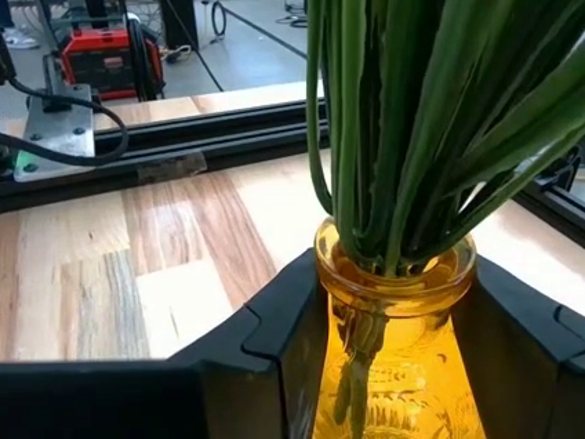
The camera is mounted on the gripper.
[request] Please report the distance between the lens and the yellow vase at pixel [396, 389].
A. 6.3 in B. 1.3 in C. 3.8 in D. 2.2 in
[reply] C
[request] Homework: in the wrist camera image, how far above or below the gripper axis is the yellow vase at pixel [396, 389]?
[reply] 0.7 in down
